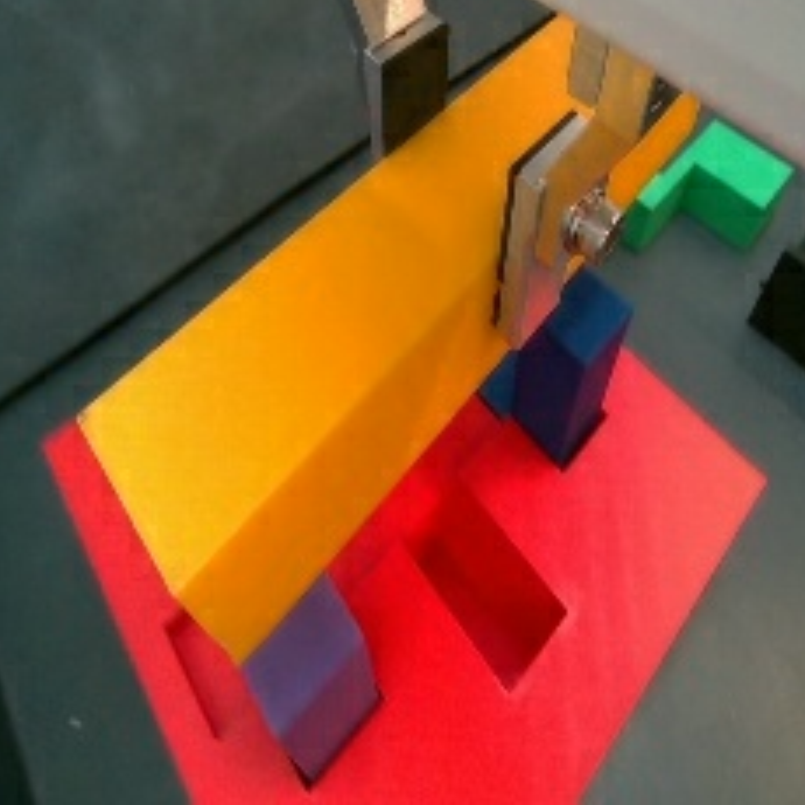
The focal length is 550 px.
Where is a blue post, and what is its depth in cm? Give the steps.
Pixel: (572, 365)
Opposite edges: (525, 432), (621, 303)
Span in the image = √((621 − 525)² + (432 − 303)²) = 161 px
True span ≈ 6.2 cm
Distance from the camera = focal length × true span / span in the image = 550 × 6.2 / 161 = 21.2 cm
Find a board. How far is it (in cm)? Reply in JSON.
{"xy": [656, 523], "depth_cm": 23.0}
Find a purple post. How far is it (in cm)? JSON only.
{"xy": [316, 673], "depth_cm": 15.1}
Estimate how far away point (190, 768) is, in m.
0.19
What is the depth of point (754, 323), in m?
0.35
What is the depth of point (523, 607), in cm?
24.1
